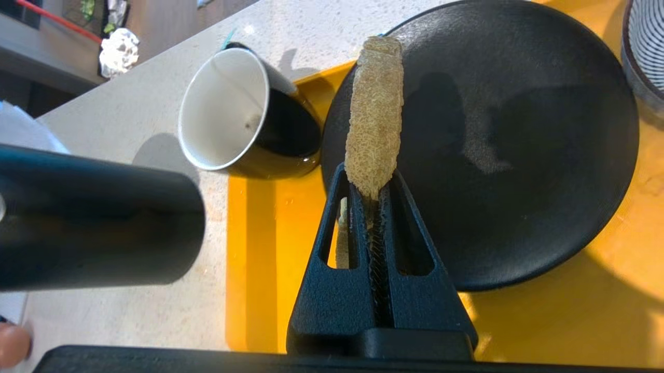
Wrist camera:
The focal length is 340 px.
Along the camera's viewing axis, point [253, 276] is 0.292 meters out.
Point [199, 108] is at a depth of 0.257 meters.
A string stretched from point [325, 184] to point [199, 108] would measure 0.114 meters.
Looking through the camera, point [55, 314] is about 0.479 meters away.
Measured from the camera, point [325, 184] is 0.266 meters away.
